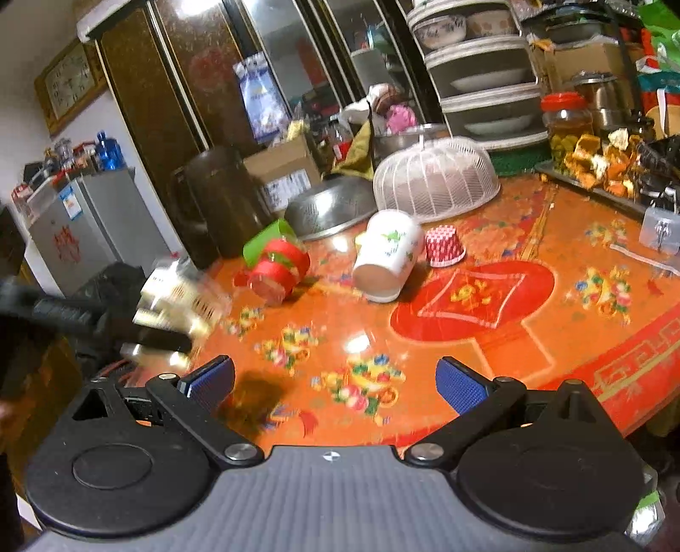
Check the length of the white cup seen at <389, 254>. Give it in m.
0.101 m

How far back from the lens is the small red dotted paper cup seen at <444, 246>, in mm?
333 mm

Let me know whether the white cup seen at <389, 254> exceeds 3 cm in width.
Yep

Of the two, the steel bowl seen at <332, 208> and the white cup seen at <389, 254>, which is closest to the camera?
The white cup

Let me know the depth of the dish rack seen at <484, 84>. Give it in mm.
470 mm

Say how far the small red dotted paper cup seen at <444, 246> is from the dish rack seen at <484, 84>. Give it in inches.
15.9 in

